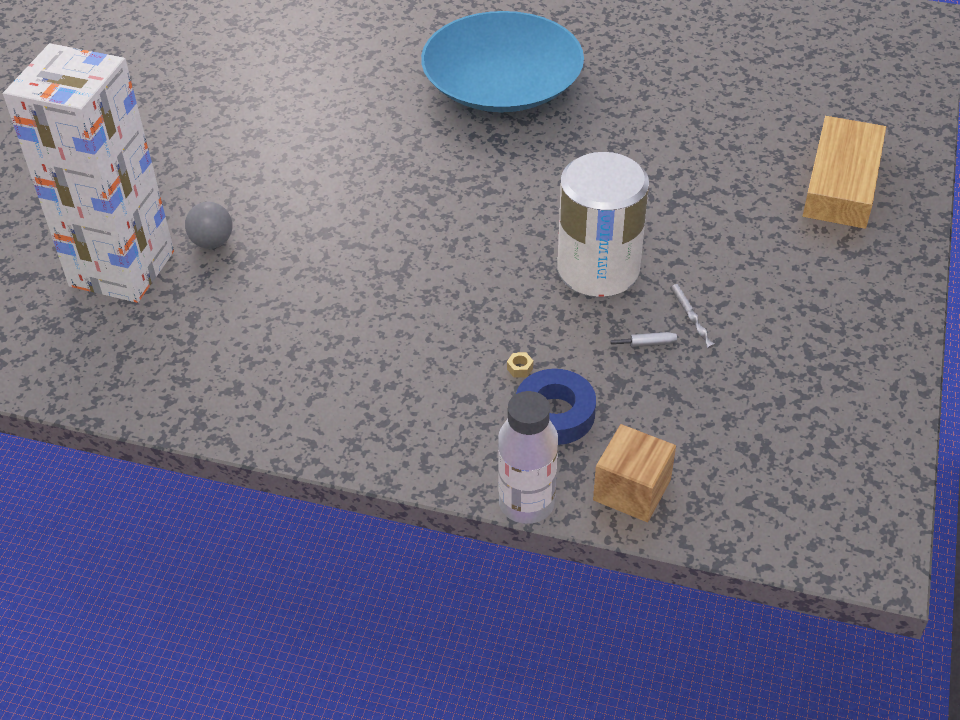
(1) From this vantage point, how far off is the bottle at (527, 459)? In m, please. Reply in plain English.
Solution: The distance from the camera to the bottle at (527, 459) comes out to 0.948m.
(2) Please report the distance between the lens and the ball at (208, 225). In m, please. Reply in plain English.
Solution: In camera coordinates, the ball at (208, 225) has a depth of 1.187m.
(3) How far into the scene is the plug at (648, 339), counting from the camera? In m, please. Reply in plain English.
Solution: The distance from the camera to the plug at (648, 339) is 1.121m.
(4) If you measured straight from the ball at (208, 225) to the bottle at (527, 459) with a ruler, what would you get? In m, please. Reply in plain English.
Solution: As the crow flies, the ball at (208, 225) to the bottle at (527, 459) is 0.414m.
